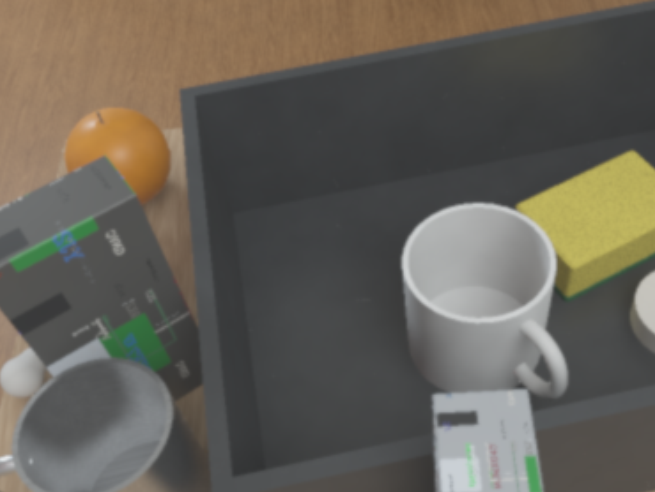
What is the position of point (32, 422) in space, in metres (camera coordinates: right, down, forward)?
(-0.158, 0.095, 0.429)

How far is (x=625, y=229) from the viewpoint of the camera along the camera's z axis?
0.525m

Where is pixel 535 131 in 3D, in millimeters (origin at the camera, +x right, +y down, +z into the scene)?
(164, -89, 619)

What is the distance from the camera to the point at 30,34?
194.6cm

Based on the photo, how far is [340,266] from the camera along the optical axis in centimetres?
58.7

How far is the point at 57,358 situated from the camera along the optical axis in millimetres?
446

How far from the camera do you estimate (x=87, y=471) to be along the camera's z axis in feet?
1.602

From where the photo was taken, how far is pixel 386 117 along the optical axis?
1.921 feet

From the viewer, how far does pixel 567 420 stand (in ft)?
1.180

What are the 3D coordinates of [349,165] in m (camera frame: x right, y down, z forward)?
(0.018, -0.062, 0.616)

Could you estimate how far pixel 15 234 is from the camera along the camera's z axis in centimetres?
39.9

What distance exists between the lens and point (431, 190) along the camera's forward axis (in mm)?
625
